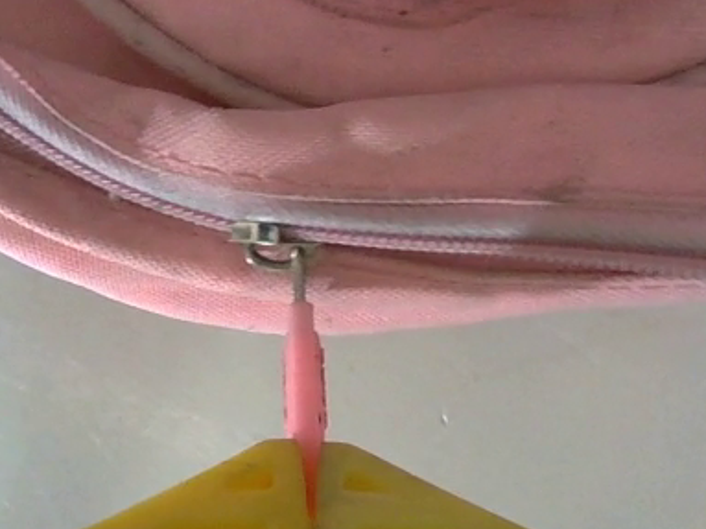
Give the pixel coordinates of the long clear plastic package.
Not in view
Which is closest to the camera between the point at 528,238 and the point at 500,450?
point at 528,238
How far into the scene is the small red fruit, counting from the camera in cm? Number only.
Not visible
The point at 353,507 or the point at 292,76: which one is nearer the camera?
point at 353,507
Find the slider and give the pixel.
264,238
